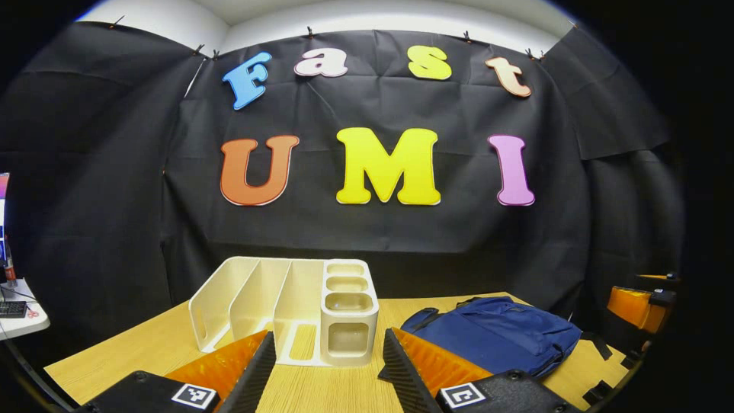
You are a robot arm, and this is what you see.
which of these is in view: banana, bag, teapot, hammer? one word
bag

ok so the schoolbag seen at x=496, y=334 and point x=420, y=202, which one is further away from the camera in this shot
Point x=420, y=202 is the farther one.

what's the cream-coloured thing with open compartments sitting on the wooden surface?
a storage organizer

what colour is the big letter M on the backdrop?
yellow

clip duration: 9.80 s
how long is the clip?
9.80 s

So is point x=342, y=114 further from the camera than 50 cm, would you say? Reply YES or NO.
YES

